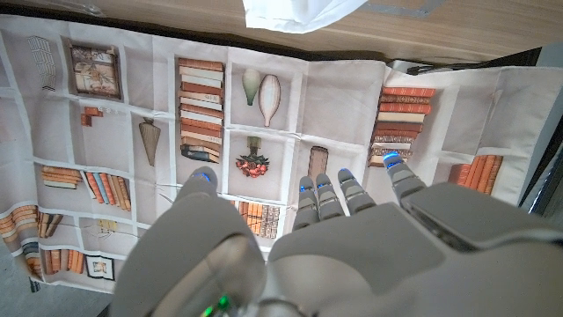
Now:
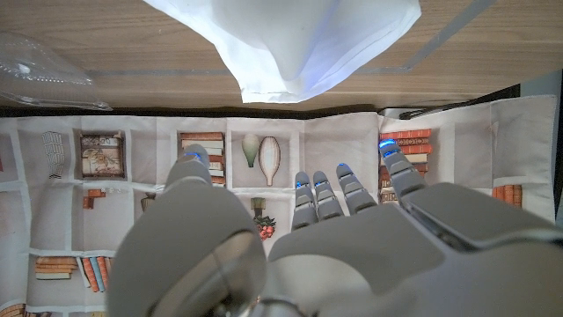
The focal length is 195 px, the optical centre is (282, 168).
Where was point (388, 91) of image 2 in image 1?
[401, 38]
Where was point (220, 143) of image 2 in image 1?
[220, 74]
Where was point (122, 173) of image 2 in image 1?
[118, 94]
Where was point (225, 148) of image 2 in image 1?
[225, 81]
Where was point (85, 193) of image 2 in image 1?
[82, 110]
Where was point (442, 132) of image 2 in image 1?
[445, 94]
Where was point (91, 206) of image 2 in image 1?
[89, 124]
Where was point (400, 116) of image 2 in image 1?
[408, 71]
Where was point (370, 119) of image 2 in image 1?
[377, 69]
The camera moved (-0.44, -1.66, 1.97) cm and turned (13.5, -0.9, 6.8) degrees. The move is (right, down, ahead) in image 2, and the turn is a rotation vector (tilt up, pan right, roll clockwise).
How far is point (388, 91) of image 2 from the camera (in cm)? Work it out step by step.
Same point in image 1: (401, 38)
Lens distortion: small, but non-square pixels can throw off triangulation
Estimated depth ≈ 38.0 cm
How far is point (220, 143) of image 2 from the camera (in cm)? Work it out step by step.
Same point in image 1: (220, 74)
Lens distortion: small, but non-square pixels can throw off triangulation
Estimated depth ≈ 53.1 cm
